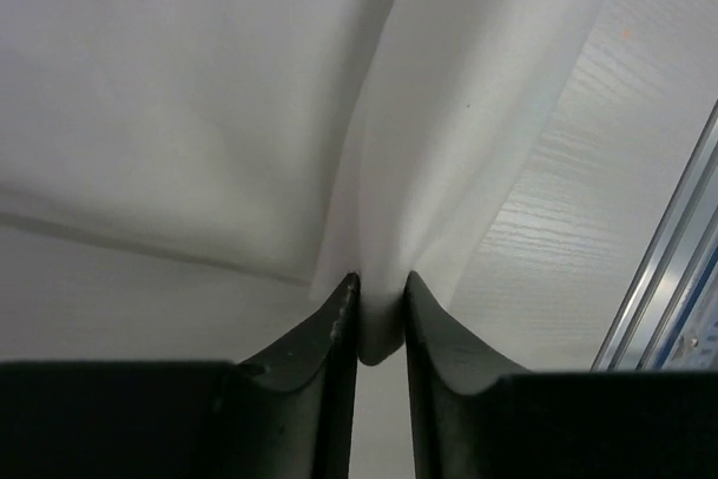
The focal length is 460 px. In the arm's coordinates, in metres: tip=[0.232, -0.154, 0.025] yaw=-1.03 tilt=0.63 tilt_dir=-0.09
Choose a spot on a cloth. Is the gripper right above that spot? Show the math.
Cloth: at (389, 176)
Spot straight below the gripper: (355, 255)
Error right in the image ≈ 0.006 m
Error up in the image ≈ 0.034 m
Image right, in the arm's axes = (cos(yaw), sin(yaw)) = (cos(-1.03), sin(-1.03)) = (0.515, -0.857)
Image up, in the arm's axes = (-sin(yaw), cos(yaw)) = (0.857, 0.515)
Move = error right × image right + error up × image up = 0.006 × (0.515, -0.857) + 0.034 × (0.857, 0.515) = (0.032, 0.012) m
Target = tip + move = (0.232, -0.154) + (0.032, 0.012) = (0.264, -0.142) m
Length of the move = √(0.032² + 0.012²) = 0.034 m
Lined up (within 0.02 m)? 0.034 ≥ 0.02, so no
